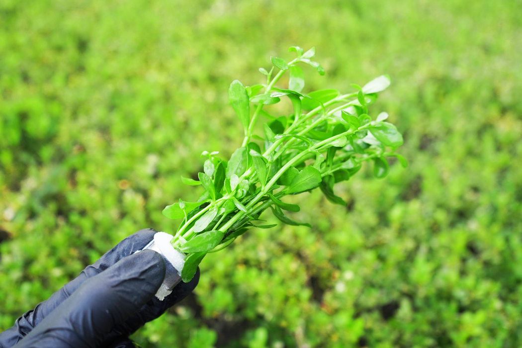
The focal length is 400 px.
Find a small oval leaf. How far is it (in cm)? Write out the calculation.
Location: (203, 242)
Endpoints: (179, 250), (223, 234)
Span in pixels = √((223 - 179)² + (250 - 234)²) = 47 px
Real span ≈ 1.8 cm
Depth = focal length × real span / span in pixels = 400 × 1.8 / 47 = 15.3 cm
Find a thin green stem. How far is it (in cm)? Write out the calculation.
Location: (261, 106)
Endpoints: (241, 146), (296, 58)
Span in pixels = √((296 - 241)² + (146 - 58)²) = 104 px
Real span ≈ 4.4 cm
Depth = focal length × real span / span in pixels = 400 × 4.4 / 104 = 16.9 cm
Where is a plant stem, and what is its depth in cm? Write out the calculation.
Location: (284, 169)
Endpoints: (219, 229), (368, 124)
Span in pixels = √((368 - 219)² + (229 - 124)²) = 182 px
Real span ≈ 7.4 cm
Depth = focal length × real span / span in pixels = 400 × 7.4 / 182 = 16.3 cm
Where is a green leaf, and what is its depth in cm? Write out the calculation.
Location: (240, 103)
Endpoints: (233, 80), (245, 133)
Span in pixels = √((245 - 233)² + (133 - 80)²) = 54 px
Real span ≈ 2.3 cm
Depth = focal length × real span / span in pixels = 400 × 2.3 / 54 = 17.0 cm
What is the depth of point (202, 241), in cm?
15.3
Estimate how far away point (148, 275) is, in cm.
16.4
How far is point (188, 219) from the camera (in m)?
0.174
